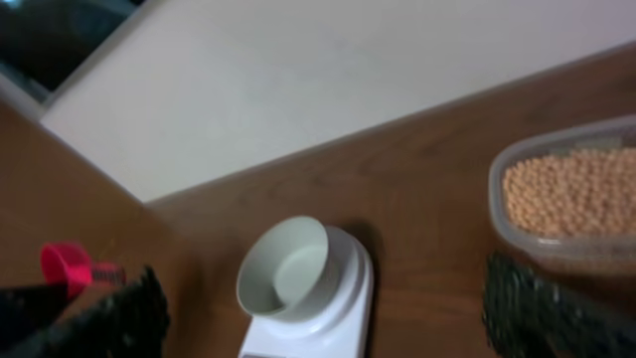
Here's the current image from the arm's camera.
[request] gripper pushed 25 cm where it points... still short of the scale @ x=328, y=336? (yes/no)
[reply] no
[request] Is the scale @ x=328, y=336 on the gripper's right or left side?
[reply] right
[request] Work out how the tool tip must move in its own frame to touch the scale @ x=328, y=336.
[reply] right: 1.3 cm, down: 21.2 cm and forward: 15.8 cm
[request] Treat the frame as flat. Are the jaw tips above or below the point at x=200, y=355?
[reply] above
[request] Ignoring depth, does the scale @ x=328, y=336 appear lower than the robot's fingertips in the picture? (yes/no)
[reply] yes
